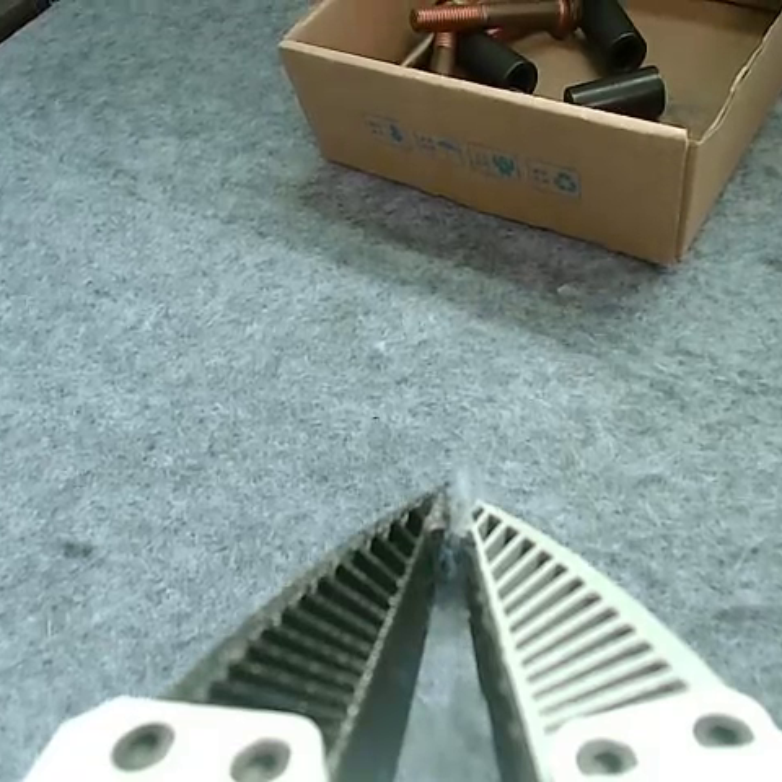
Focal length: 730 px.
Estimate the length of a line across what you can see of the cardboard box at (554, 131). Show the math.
Actual size ~ 16.1 cm
Endpoints: (313, 131), (756, 131)
Apparent size = 756 - 313 = 443 px
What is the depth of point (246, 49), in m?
0.35
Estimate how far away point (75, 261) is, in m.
0.28
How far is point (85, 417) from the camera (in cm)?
24.1
